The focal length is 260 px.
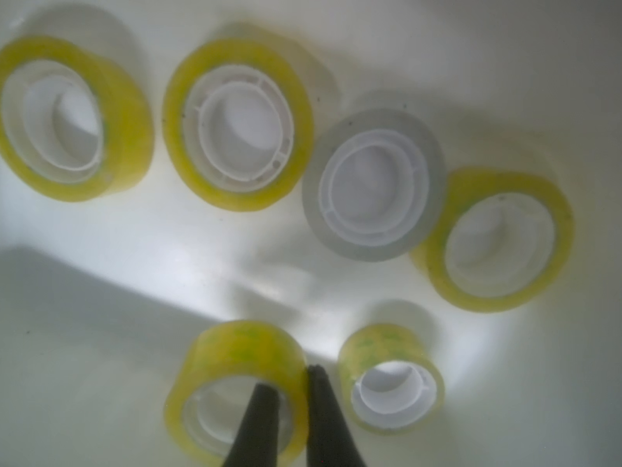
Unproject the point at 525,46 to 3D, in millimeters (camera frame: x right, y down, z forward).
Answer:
(73, -59, 95)

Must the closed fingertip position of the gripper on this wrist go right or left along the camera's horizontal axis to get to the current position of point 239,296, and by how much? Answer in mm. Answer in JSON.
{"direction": "left", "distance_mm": 26}

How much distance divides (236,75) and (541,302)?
0.447ft

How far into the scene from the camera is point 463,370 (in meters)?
0.13

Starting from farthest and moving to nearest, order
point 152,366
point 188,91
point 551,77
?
1. point 152,366
2. point 551,77
3. point 188,91

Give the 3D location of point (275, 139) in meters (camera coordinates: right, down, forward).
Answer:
(-0.014, -0.033, 0.096)

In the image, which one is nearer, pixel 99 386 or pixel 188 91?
pixel 188 91

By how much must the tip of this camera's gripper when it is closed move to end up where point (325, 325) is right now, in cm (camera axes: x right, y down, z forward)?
(1.3, -1.0, 2.8)

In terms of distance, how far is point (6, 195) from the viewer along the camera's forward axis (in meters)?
0.10

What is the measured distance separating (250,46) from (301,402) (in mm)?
100

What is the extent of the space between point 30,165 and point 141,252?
0.152ft

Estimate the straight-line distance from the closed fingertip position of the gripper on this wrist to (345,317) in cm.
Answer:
3.8

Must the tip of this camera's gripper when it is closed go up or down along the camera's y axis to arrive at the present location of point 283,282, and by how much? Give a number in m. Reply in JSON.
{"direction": "up", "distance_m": 0.029}

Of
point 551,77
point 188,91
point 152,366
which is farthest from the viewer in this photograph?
point 152,366

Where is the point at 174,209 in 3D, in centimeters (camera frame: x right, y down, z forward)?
(-5.8, -0.9, 10.5)

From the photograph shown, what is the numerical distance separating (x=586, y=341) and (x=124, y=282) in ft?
0.59

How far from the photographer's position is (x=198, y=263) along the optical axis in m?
0.11

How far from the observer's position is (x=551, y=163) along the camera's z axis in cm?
10.6

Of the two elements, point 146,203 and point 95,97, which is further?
point 146,203

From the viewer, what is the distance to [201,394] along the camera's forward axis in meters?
0.08

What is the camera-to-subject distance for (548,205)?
9.0cm

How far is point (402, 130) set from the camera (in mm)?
81

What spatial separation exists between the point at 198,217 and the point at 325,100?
0.218 feet

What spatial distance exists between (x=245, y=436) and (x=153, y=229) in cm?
8.3

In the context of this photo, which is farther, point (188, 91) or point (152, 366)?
point (152, 366)

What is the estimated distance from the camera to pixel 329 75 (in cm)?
9.4

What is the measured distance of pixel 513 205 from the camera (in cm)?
9.5
